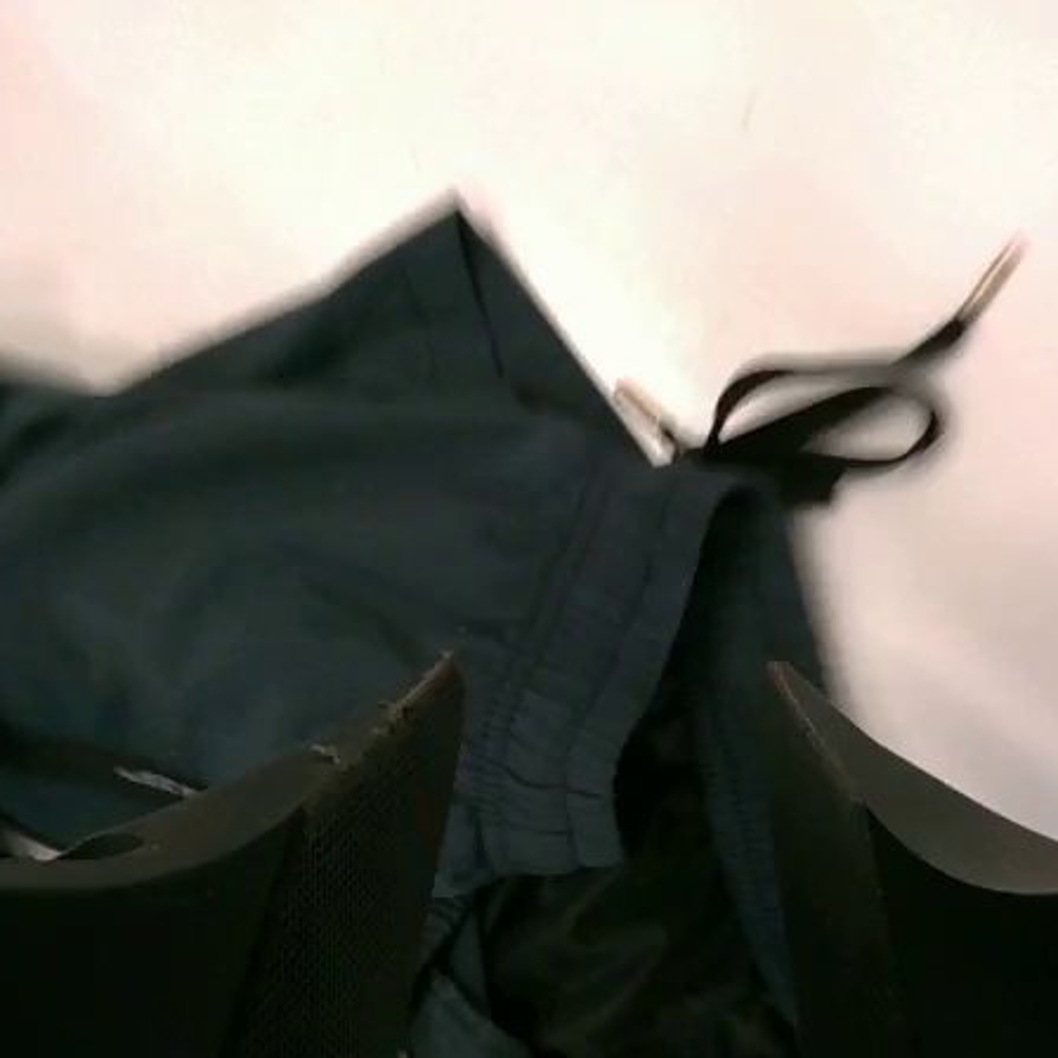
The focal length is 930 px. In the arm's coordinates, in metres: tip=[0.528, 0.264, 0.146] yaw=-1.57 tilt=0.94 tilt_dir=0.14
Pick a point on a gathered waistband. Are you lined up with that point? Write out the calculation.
Gathered waistband: pixel (577, 686)
Spot straight below the gripper: (701, 650)
Gap right in the picture ≈ -0.028 m
Gap up in the picture ≈ -0.008 m
Picture right, in the arm's axes = (cos(yaw), sin(yaw)) = (cos(-1.57), sin(-1.57)) = (0.001, -1.000)
Picture up, in the arm's axes = (-sin(yaw), cos(yaw)) = (1.000, 0.001)
Move = gap right × picture right + gap up × picture up = -0.028 × (0.001, -1.000) + (-0.008) × (1.000, 0.001) = (-0.008, 0.028) m
Target = tip + move = (0.528, 0.264) + (-0.008, 0.028) = (0.520, 0.292) m
Length of the move = √((-0.008)² + 0.028²) = 0.029 m
Lined up (within 0.02 m)? 0.029 ≥ 0.02, so no
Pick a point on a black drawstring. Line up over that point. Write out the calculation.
Black drawstring: pixel (837, 414)
Spot straight below the gripper: (701, 650)
Gap right in the picture ≈ 0.038 m
Gap up in the picture ≈ 0.067 m
Picture right, in the arm's axes = (cos(yaw), sin(yaw)) = (cos(-1.57), sin(-1.57)) = (0.001, -1.000)
Picture up, in the arm's axes = (-sin(yaw), cos(yaw)) = (1.000, 0.001)
Move = gap right × picture right + gap up × picture up = 0.038 × (0.001, -1.000) + 0.067 × (1.000, 0.001) = (0.067, -0.038) m
Target = tip + move = (0.528, 0.264) + (0.067, -0.038) = (0.595, 0.226) m
Length of the move = √(0.067² + (-0.038)²) = 0.077 m
Already lined up (within 0.02 m)? 0.077 ≥ 0.02, so no
